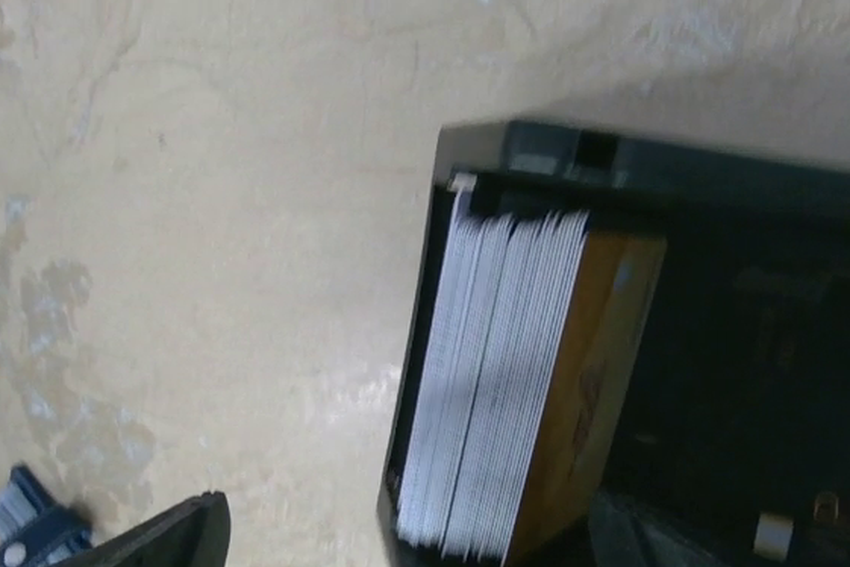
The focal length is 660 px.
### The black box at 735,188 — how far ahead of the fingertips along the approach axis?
0.012 metres

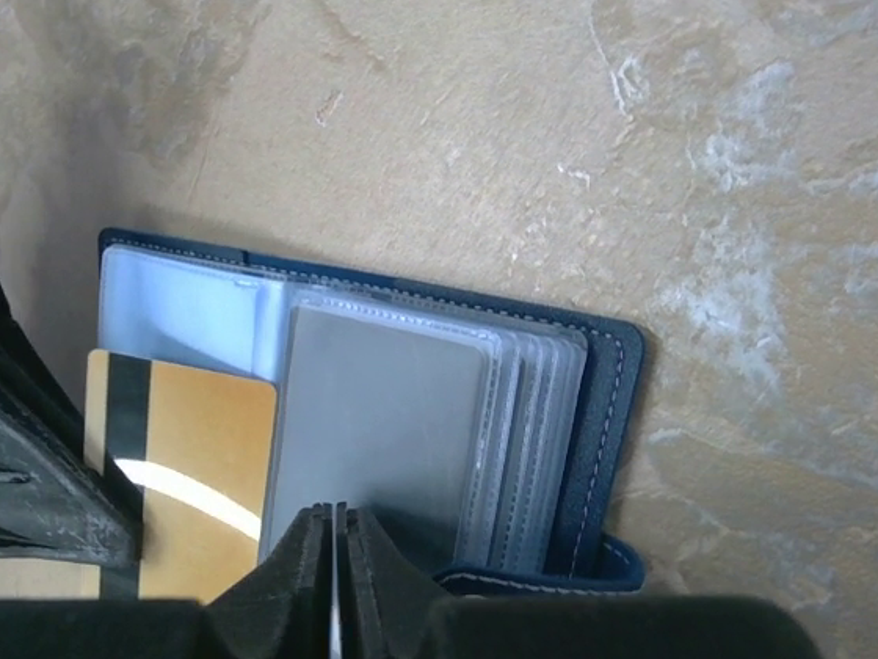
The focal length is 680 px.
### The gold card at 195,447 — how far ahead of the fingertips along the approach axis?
0.026 metres

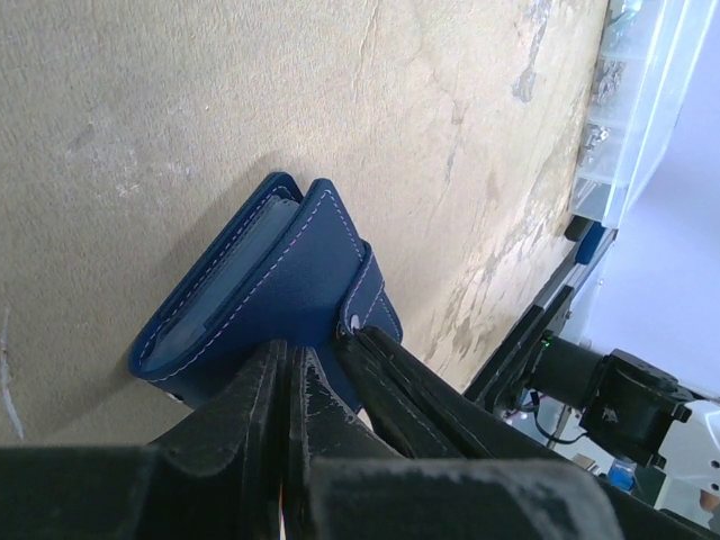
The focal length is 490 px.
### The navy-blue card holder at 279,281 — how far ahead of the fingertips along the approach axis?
0.010 metres

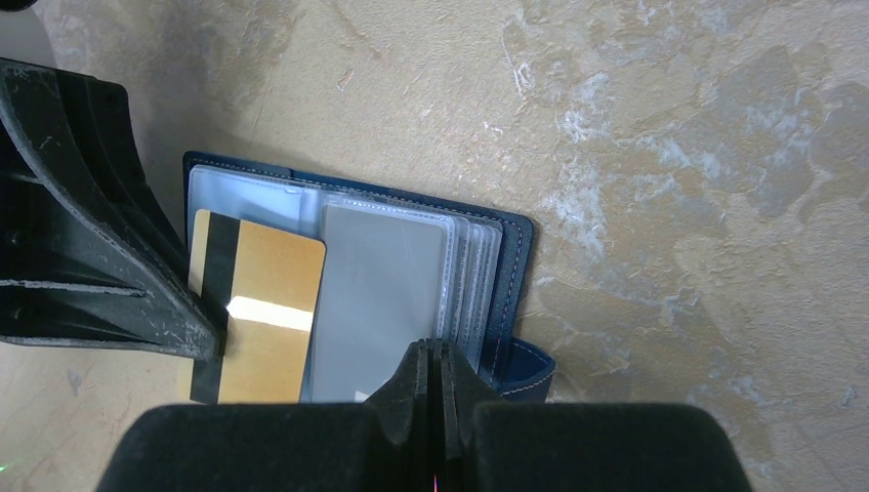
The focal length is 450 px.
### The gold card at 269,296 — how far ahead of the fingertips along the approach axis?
0.025 metres

